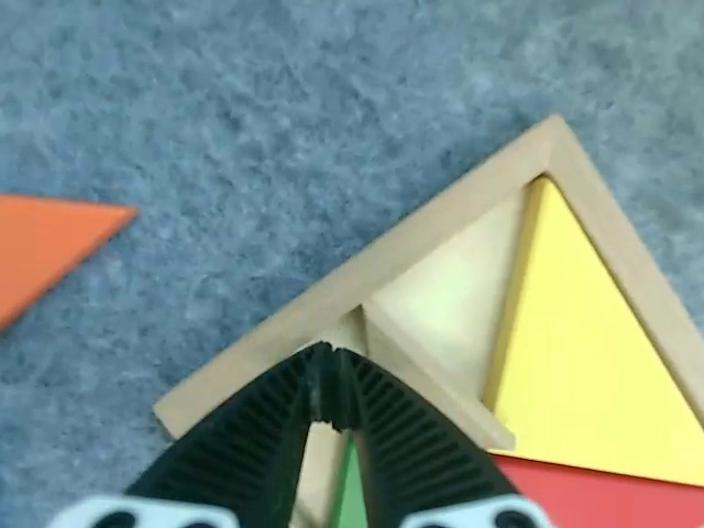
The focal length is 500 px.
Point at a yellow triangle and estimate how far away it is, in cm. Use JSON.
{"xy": [583, 389], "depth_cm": 12.4}
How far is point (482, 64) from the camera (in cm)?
12.1
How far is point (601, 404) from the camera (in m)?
0.124
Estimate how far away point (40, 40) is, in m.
0.116
